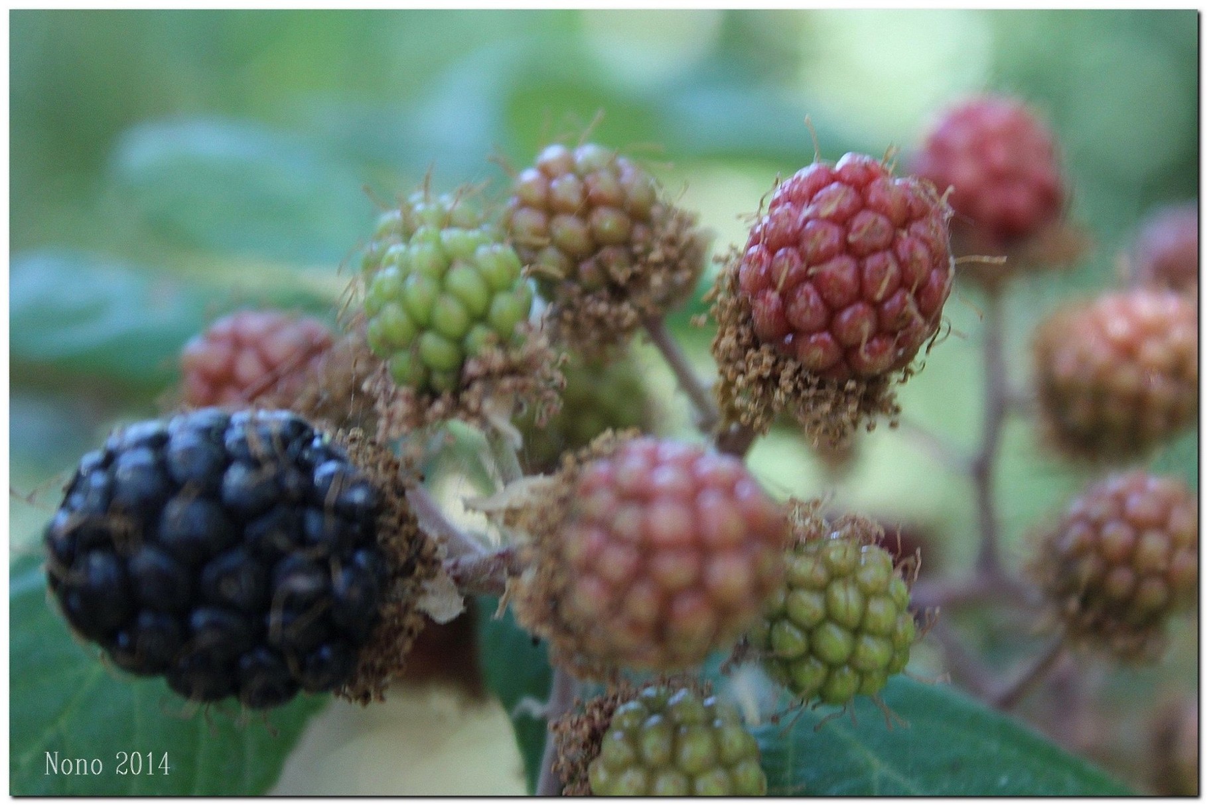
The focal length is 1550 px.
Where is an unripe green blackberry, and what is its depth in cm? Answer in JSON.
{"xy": [440, 291], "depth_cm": 9.0}
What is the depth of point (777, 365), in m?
0.093
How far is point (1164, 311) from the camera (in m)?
0.129
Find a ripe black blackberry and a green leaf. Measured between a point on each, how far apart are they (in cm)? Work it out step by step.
Ripe black blackberry: at (237, 557), depth ≈ 8.4 cm
Green leaf: at (921, 753), depth ≈ 10.2 cm
Offset across the image ≈ 4.4 cm
Depth offset = 10.2 − 8.4 = 1.8 cm
Total distance = √(offset across the image² + depth offset²) = √(4.4² + 1.8²) = 4.8 cm
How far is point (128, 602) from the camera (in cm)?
8.4
